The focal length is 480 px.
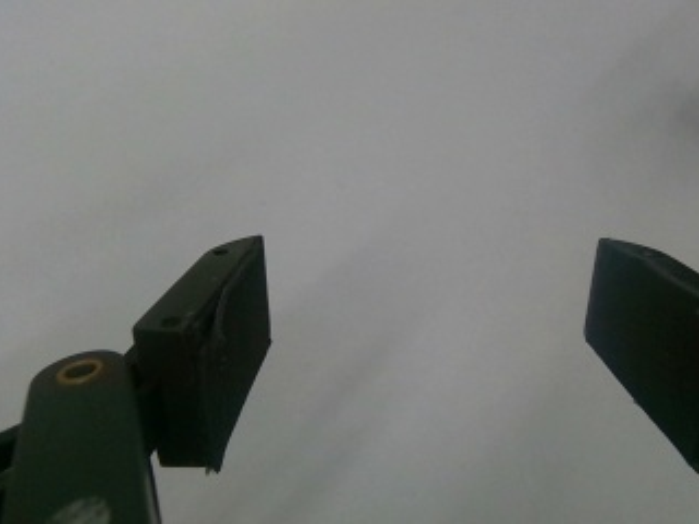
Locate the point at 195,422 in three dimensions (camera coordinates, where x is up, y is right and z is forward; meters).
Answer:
(-0.024, -0.023, 0.073)

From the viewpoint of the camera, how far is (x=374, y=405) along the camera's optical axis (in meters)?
0.17

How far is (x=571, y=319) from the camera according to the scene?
195 millimetres

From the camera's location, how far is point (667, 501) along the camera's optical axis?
16.3cm

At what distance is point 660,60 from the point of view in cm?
29.7

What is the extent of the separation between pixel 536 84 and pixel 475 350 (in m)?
0.17

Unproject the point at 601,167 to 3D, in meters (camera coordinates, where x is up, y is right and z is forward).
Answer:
(0.050, 0.134, 0.243)

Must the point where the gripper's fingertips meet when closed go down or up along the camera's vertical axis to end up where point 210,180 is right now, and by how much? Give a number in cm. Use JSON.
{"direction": "up", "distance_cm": 3.7}

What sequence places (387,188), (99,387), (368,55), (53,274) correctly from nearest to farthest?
(99,387) → (53,274) → (387,188) → (368,55)

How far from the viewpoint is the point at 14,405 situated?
0.507 feet

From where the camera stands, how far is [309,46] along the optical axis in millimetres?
254

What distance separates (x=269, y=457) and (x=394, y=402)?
4.6 centimetres

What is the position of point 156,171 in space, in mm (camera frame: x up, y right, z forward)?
(38, -81, 204)

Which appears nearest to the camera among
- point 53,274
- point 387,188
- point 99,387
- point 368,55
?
point 99,387

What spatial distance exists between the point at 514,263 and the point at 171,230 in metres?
0.14

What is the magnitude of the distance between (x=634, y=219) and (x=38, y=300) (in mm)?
260

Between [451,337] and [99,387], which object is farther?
[451,337]

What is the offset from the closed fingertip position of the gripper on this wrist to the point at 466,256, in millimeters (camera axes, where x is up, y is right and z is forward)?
(4, 34, 93)

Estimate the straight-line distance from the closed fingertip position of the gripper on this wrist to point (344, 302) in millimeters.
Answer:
78

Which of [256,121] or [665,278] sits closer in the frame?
[665,278]

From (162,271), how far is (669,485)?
0.670 feet

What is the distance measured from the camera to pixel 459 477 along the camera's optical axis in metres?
0.16

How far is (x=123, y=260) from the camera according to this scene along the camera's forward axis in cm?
18.2

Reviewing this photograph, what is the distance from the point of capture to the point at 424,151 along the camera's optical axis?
229 mm

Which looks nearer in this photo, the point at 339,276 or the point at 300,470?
the point at 300,470

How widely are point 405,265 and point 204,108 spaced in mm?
119

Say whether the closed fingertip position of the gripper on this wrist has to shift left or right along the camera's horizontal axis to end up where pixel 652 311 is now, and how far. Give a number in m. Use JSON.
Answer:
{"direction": "right", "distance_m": 0.037}
